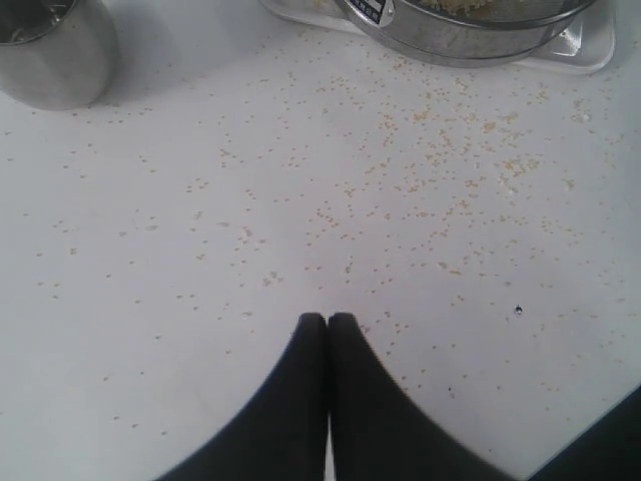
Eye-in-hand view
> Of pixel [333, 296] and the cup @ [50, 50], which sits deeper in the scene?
pixel [333, 296]
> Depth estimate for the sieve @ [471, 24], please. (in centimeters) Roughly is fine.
about 28 cm
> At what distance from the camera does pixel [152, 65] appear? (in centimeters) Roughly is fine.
about 32 cm
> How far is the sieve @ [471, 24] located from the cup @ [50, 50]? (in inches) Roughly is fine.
about 9 in
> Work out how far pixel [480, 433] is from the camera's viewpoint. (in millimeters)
about 275 mm
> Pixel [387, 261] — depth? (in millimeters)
about 299 mm
